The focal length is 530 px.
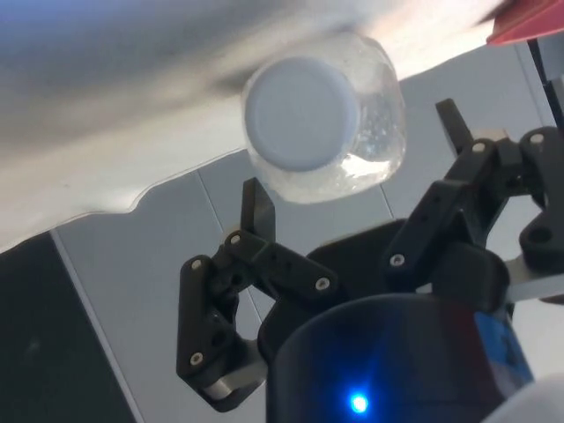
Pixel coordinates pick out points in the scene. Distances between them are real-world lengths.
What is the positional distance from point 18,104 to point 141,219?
1.120 metres

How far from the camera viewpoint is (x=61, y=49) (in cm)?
12.0

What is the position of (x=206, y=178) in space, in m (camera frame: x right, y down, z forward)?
(-0.172, -0.095, 1.192)

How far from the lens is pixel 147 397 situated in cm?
130.9

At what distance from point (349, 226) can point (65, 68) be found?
3.300 ft

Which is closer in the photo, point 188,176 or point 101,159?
point 101,159

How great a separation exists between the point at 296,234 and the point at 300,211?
5.0cm

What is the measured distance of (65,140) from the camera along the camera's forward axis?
0.218m

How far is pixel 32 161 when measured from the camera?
233 millimetres

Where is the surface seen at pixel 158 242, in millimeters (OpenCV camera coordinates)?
(-290, 50, 1240)

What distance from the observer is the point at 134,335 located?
1288 millimetres

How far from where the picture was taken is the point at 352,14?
7.95 inches

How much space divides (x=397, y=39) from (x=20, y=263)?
106.1cm

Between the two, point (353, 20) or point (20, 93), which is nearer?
point (20, 93)

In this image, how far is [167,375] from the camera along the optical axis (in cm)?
129.7

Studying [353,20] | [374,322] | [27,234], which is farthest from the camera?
[27,234]

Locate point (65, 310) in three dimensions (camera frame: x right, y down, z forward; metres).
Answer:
(-0.494, 0.203, 1.223)

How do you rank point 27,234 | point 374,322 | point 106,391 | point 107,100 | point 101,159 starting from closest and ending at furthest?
point 374,322 < point 107,100 < point 101,159 < point 27,234 < point 106,391

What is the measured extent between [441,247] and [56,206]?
0.402 metres

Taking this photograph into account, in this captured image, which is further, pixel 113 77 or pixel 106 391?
pixel 106 391

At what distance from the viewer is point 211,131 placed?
383mm

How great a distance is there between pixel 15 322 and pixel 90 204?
68.4 centimetres

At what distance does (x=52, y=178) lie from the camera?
0.299 meters
